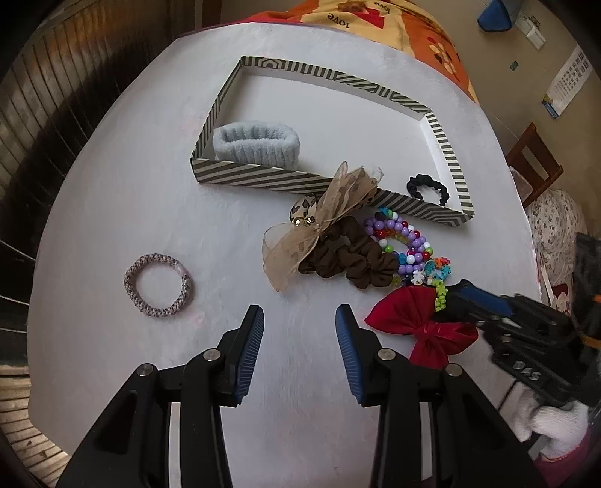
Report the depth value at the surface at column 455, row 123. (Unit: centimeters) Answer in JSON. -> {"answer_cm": 36.2}
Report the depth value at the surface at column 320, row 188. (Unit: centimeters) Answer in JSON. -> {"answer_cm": 20.9}
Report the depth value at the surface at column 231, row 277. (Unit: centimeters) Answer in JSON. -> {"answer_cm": 18.5}
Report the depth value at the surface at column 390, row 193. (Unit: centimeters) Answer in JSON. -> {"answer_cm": 20.8}
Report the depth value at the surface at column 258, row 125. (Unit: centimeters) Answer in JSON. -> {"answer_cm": 18.5}
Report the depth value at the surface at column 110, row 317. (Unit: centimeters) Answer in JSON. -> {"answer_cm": 14.6}
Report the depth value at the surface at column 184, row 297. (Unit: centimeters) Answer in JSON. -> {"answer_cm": 16.7}
